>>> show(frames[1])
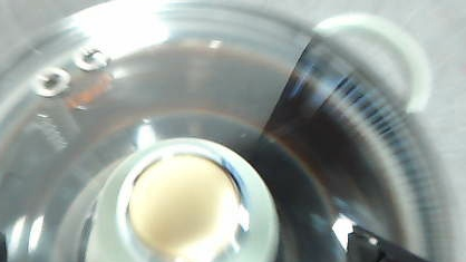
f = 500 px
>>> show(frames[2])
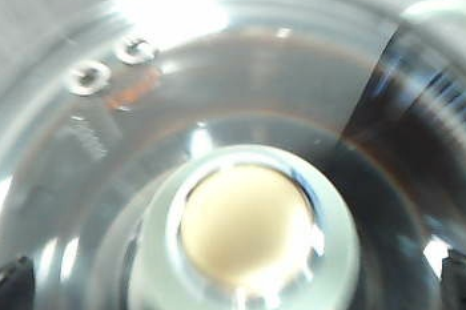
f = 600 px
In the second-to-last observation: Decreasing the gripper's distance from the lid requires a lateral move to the left.
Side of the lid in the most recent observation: left.
